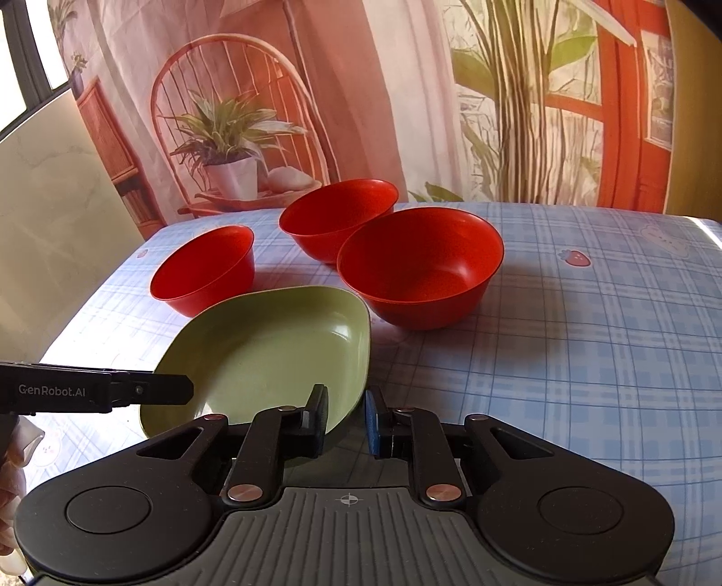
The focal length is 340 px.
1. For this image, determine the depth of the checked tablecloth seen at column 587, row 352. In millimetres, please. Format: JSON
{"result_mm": 178}
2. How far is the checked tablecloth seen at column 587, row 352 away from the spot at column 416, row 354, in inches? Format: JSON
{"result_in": 4.6}
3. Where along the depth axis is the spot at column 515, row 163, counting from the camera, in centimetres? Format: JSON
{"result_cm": 37.9}
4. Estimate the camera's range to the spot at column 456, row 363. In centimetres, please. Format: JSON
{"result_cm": 20.2}
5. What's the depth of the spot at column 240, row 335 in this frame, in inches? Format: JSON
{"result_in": 8.9}
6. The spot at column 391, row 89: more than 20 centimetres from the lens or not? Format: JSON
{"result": true}
